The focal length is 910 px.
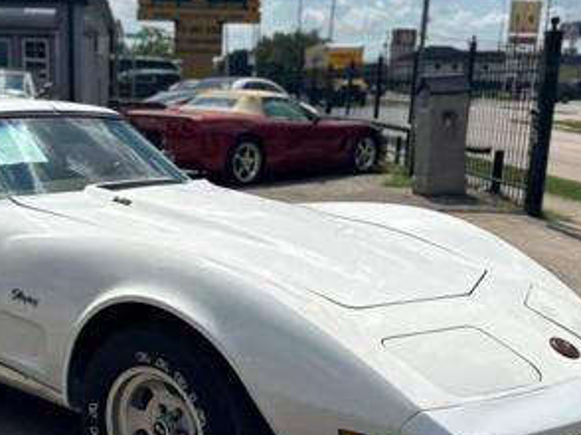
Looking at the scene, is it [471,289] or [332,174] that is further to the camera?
[332,174]

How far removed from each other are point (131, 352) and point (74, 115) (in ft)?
5.86

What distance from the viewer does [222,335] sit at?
110 inches

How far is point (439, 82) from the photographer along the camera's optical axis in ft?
42.2

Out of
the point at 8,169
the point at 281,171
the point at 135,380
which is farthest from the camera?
the point at 281,171

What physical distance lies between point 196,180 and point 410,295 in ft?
5.44

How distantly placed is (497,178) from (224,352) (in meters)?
10.4

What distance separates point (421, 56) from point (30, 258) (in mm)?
24242

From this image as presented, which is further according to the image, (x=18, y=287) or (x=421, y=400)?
(x=18, y=287)

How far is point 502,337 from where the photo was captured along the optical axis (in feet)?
10.1

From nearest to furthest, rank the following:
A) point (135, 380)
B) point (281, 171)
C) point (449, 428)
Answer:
1. point (449, 428)
2. point (135, 380)
3. point (281, 171)

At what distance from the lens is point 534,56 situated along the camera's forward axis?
11801 mm

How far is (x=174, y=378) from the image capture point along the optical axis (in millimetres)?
2900

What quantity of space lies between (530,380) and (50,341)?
5.48 feet

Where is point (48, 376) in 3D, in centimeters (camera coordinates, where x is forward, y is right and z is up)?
(331, -91, -60)

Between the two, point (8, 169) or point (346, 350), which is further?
point (8, 169)

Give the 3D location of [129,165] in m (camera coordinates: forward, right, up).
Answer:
(4.32, -0.77, 0.25)

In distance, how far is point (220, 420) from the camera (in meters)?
2.81

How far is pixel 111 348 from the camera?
3.07 meters

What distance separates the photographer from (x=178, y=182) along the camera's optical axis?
4389mm

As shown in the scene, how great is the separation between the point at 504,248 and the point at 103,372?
2030mm

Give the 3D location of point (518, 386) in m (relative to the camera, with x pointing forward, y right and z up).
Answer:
(2.84, 0.69, -0.52)

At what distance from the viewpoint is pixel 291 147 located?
1351cm
